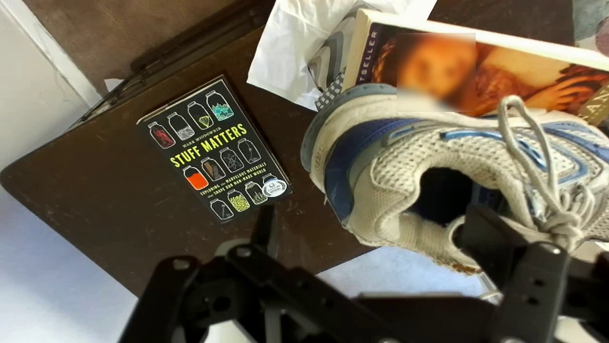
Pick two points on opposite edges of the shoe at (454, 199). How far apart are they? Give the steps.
Physical size ≈ 9.5 cm
Edges: (448, 266), (462, 114)
Size in the image = √((462 - 448)² + (266 - 114)²) = 153 px
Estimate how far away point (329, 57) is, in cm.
43.2
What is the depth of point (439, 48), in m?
0.229
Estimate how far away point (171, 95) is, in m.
0.513
